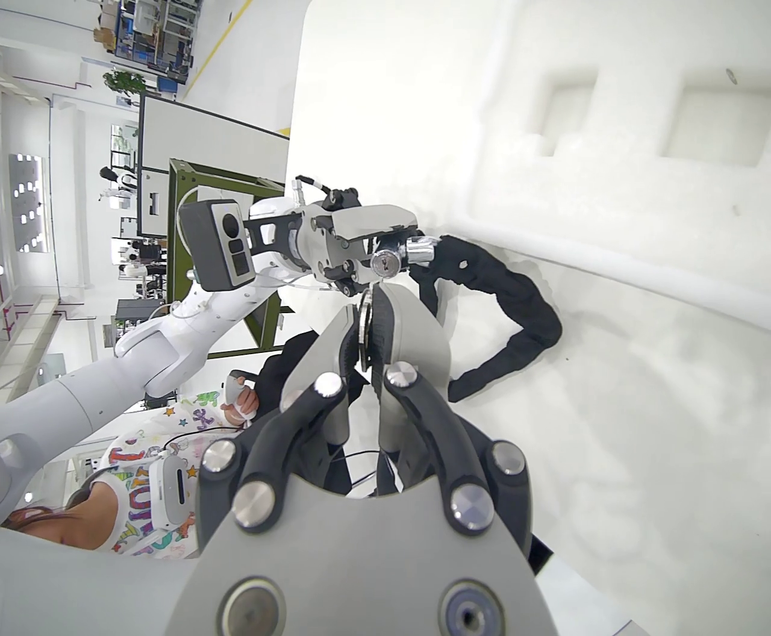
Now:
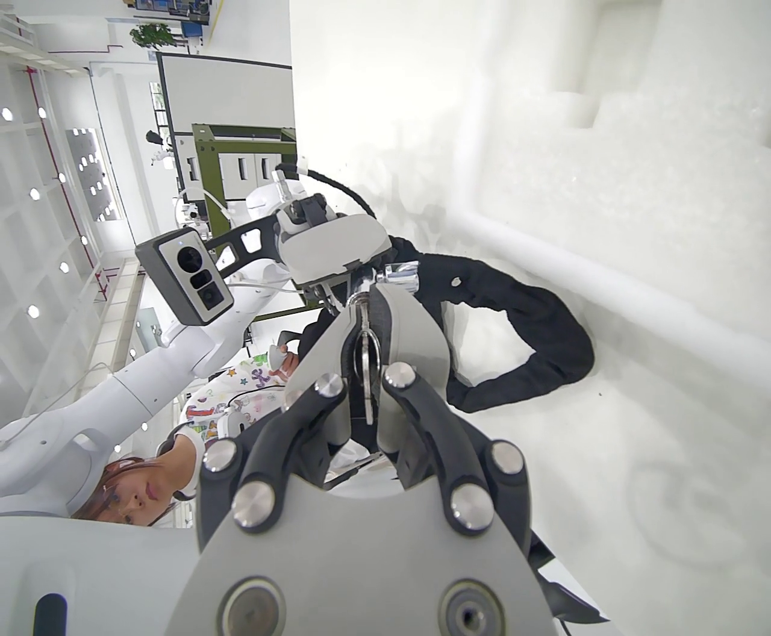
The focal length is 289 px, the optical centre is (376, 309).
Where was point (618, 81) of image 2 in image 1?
[568, 130]
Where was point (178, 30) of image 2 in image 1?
[153, 83]
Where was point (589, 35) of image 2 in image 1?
[549, 104]
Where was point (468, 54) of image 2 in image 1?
[459, 118]
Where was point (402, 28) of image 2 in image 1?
[405, 97]
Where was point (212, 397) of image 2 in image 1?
[144, 439]
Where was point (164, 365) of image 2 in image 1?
[117, 375]
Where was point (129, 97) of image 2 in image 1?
[87, 133]
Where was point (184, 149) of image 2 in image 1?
[149, 183]
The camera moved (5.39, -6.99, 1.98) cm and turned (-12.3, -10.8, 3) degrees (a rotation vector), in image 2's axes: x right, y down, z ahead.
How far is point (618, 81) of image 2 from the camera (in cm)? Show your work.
In image 1: (568, 130)
Lens distortion: too large to triangulate
Depth by eye ≈ 11.0 cm
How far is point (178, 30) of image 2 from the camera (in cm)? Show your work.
In image 1: (153, 83)
Lens distortion: too large to triangulate
Depth by eye ≈ 480.1 cm
